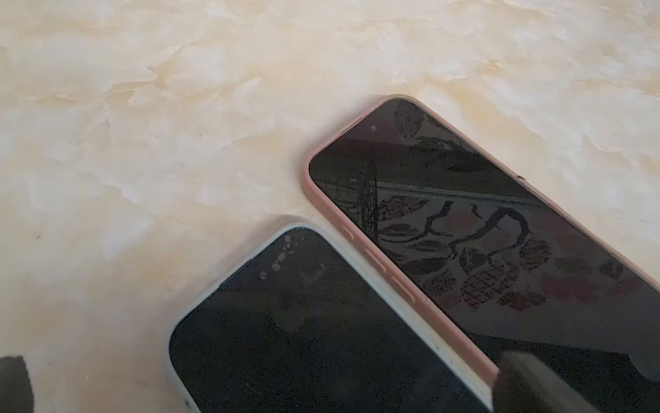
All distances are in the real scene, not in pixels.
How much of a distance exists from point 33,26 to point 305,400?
23.7 cm

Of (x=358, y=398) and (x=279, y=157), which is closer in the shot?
(x=358, y=398)

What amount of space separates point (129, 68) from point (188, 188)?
82 millimetres

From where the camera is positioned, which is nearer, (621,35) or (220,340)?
(220,340)

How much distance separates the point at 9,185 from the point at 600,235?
0.255 metres

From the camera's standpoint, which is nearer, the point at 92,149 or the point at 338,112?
the point at 92,149

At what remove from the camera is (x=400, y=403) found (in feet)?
0.569

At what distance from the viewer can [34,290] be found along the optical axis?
17.9 cm

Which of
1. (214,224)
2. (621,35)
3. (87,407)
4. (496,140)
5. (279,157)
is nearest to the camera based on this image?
(87,407)

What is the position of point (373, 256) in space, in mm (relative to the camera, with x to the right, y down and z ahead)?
(15, 16, 200)

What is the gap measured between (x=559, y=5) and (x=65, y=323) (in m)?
0.323

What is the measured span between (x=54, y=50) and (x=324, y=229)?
0.175 metres

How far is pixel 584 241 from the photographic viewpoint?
0.215 metres

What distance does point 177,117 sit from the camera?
0.230 metres

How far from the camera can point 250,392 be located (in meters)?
0.166

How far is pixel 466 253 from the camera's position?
8.06 inches

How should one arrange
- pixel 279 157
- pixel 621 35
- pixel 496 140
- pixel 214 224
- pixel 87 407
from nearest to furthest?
1. pixel 87 407
2. pixel 214 224
3. pixel 279 157
4. pixel 496 140
5. pixel 621 35

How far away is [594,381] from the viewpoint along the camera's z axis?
188mm

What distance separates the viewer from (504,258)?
0.206m

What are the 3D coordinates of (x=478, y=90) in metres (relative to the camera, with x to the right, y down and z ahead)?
(0.077, -0.059, 0.268)

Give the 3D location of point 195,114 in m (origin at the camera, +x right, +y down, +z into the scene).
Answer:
(-0.067, -0.043, 0.233)

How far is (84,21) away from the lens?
0.843 feet

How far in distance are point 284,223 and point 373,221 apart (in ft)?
0.120
